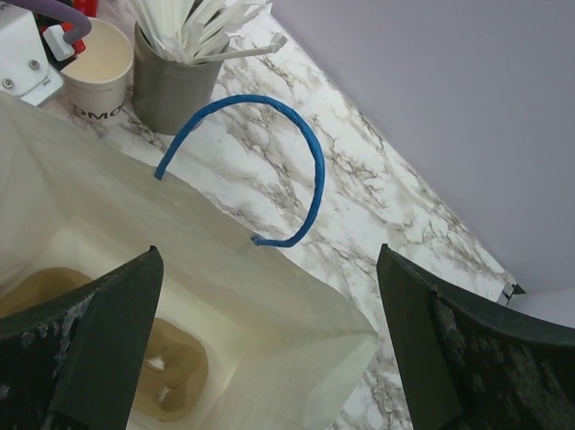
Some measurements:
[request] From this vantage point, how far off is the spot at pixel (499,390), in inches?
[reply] roughly 2.6 in
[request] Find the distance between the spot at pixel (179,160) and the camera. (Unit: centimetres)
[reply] roughly 53.5 cm
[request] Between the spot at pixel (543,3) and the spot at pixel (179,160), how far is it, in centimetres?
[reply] roughly 48.2 cm
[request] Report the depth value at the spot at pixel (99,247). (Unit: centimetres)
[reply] roughly 46.1 cm
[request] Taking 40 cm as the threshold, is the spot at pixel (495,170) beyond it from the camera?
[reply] yes
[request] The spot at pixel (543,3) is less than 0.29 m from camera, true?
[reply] no
